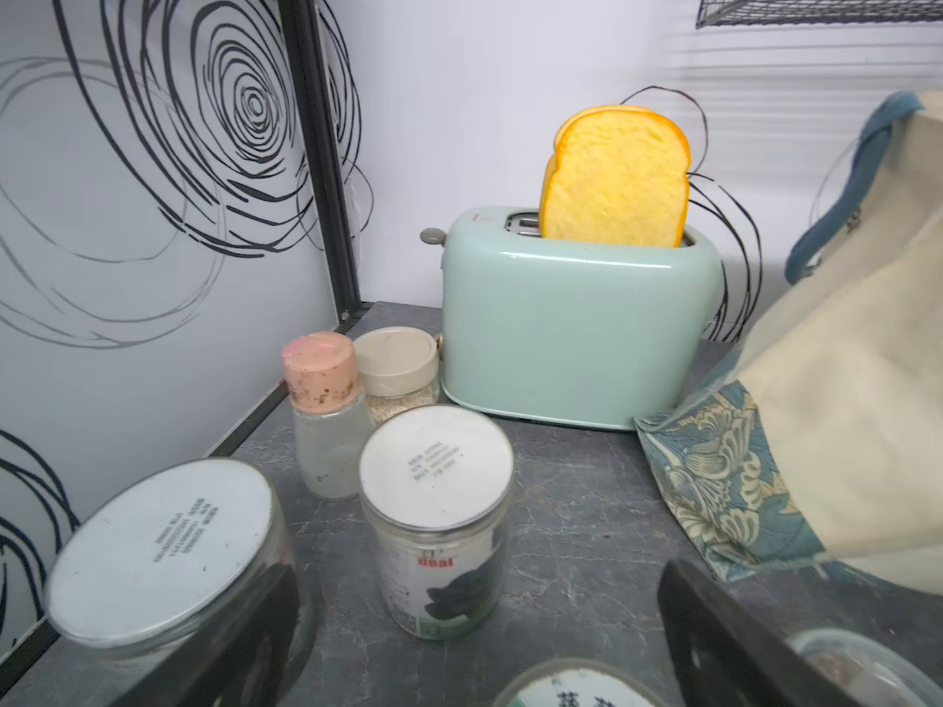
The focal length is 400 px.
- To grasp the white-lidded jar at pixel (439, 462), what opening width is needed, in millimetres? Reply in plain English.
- Edge to edge, the white-lidded jar at pixel (439, 462) spans 69 millimetres.
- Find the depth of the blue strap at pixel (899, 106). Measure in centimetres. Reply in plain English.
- From the viewpoint of this photo, the blue strap at pixel (899, 106) is 21.2 centimetres away.
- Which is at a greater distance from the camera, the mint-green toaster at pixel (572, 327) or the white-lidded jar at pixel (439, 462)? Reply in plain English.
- In this photo, of the mint-green toaster at pixel (572, 327) and the white-lidded jar at pixel (439, 462), the more distant one is the mint-green toaster.
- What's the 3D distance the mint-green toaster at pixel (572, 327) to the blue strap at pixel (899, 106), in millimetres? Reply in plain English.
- From the mint-green toaster at pixel (572, 327) to the blue strap at pixel (899, 106) it is 209 millimetres.
